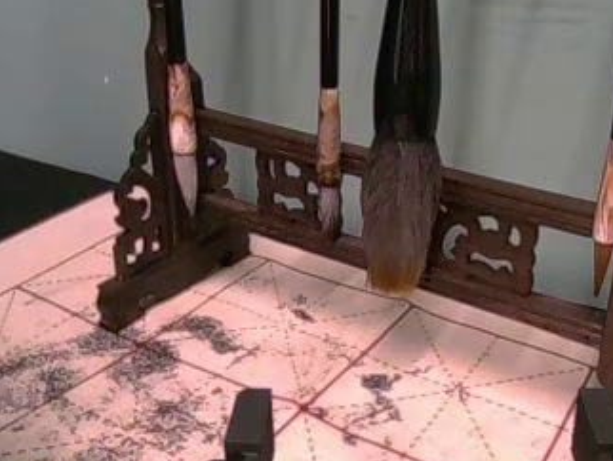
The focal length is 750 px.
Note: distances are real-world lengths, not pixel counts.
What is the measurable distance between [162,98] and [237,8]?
116 mm

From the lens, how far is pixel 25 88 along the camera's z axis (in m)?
0.600

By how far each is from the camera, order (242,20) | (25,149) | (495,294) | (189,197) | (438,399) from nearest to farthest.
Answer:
(495,294)
(438,399)
(189,197)
(242,20)
(25,149)

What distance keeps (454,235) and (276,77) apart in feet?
0.642

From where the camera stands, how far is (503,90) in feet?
1.248

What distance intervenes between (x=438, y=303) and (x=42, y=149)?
364 mm

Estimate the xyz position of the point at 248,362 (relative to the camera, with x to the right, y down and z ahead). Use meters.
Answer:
(-0.026, 0.062, 0.364)

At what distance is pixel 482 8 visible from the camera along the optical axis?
0.370 metres

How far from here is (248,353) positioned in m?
0.370

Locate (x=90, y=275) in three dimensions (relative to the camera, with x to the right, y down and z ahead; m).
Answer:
(-0.121, 0.025, 0.443)

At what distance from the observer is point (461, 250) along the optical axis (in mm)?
307

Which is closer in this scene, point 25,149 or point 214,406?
point 214,406

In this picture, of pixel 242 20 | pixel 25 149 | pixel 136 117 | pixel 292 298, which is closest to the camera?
pixel 292 298

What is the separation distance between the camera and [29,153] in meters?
0.625

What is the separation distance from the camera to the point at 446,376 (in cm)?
34.8

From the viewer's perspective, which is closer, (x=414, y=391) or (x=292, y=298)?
(x=414, y=391)

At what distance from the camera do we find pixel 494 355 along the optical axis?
0.360 metres

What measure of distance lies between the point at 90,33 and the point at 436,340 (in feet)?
1.101

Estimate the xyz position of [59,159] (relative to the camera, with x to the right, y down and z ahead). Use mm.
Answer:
(-191, -57, 606)

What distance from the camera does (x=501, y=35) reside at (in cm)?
36.9

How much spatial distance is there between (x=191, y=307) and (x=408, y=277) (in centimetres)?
15.0

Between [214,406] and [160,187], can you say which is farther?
[160,187]
